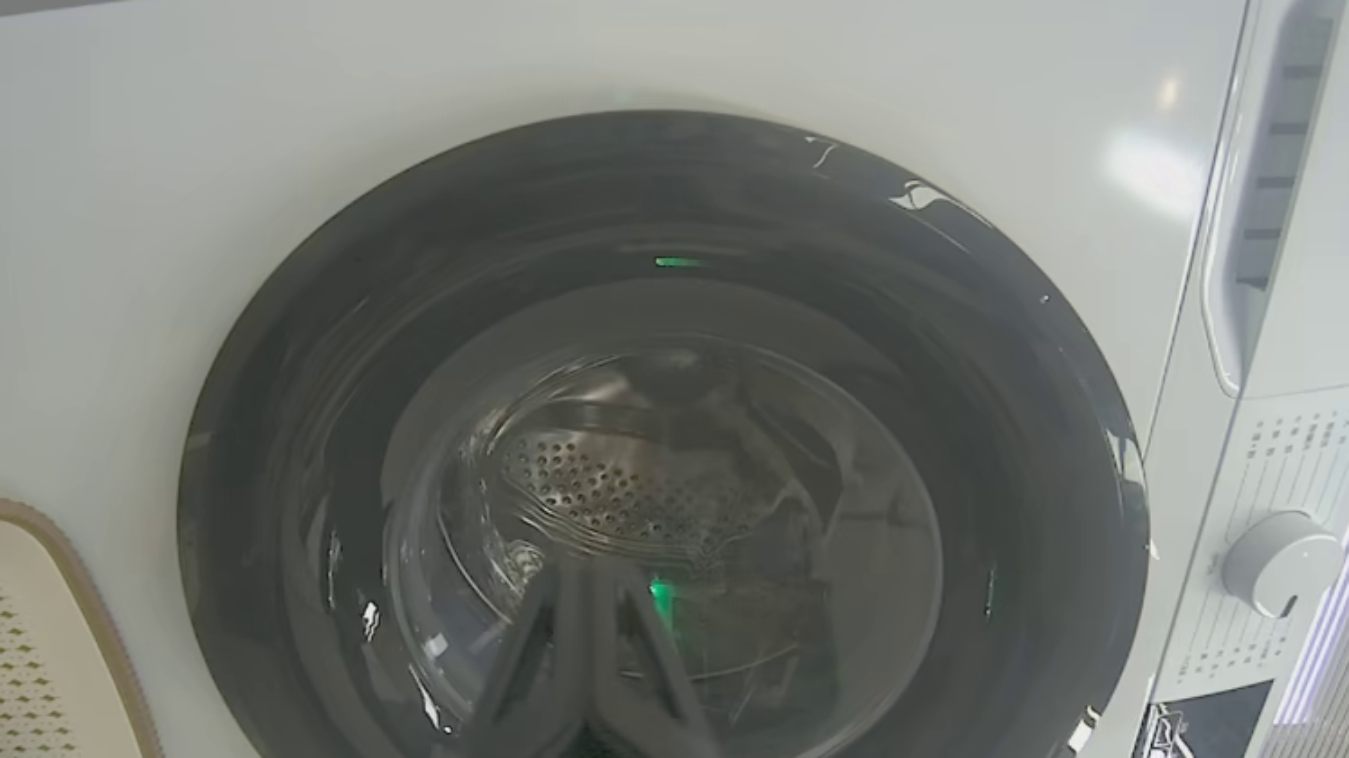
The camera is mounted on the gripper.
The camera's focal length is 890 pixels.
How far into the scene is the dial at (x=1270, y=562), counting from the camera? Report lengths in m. 0.455 m
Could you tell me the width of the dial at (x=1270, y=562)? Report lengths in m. 0.054 m
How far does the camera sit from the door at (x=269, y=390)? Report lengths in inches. 16.3 in
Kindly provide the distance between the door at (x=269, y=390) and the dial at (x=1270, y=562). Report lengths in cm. 51.5 cm
